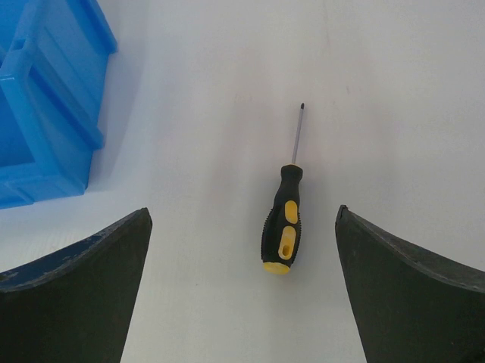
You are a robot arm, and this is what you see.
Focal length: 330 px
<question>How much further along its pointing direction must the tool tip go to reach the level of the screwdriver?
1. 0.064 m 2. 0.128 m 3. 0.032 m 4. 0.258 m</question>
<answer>3</answer>
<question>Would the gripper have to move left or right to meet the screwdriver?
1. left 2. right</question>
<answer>2</answer>
